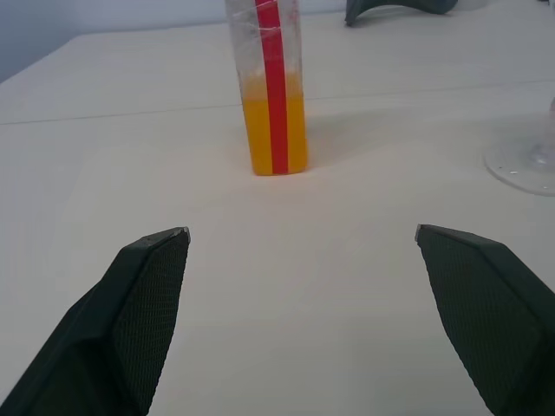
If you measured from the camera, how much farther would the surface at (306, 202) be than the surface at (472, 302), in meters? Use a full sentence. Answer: Along the depth axis, the surface at (306, 202) lies beyond the surface at (472, 302) by 0.146 m.
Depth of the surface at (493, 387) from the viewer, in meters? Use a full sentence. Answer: The scene depth at the surface at (493, 387) is 0.068 m.
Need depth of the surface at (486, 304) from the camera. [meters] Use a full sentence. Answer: The depth of the surface at (486, 304) is 0.071 m.
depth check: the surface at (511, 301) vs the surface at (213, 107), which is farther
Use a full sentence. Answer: For the surface at (511, 301) versus the surface at (213, 107), the deeper object is the surface at (213, 107).
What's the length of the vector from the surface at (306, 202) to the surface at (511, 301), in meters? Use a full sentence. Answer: Between the surface at (306, 202) and the surface at (511, 301), the distance is 0.161 m.
